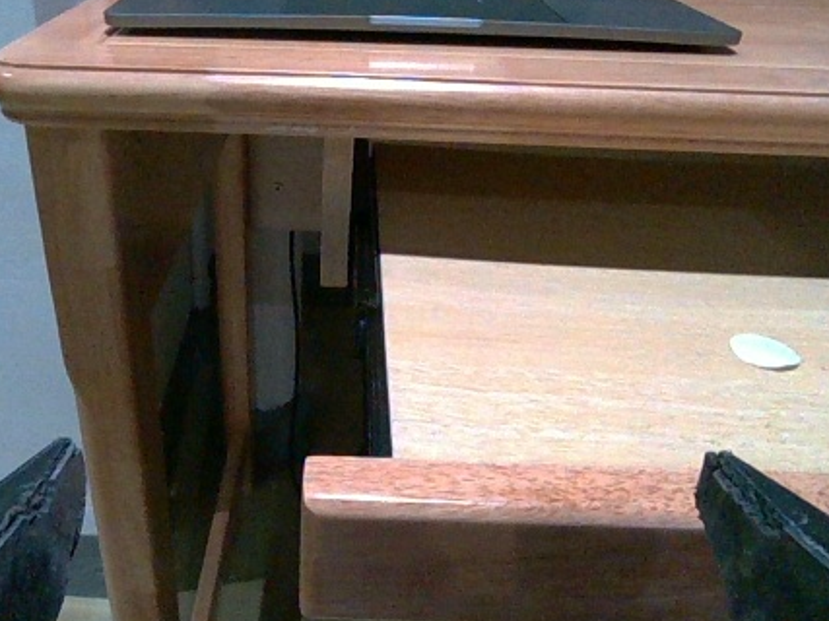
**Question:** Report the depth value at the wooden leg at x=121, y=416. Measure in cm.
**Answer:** approx. 41.6 centimeters

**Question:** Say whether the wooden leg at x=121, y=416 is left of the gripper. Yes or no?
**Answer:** yes

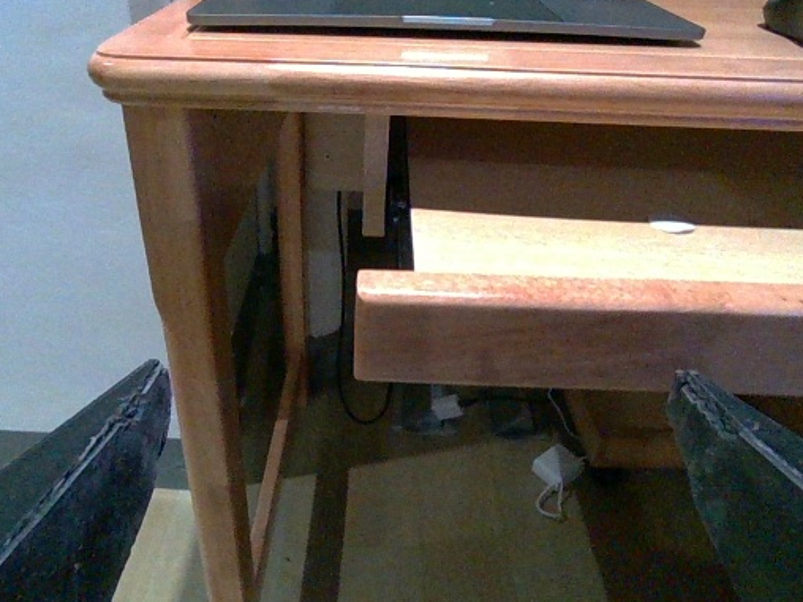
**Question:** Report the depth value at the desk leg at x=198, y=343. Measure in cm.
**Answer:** approx. 41.9 centimeters

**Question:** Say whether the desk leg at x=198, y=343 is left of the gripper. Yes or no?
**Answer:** yes

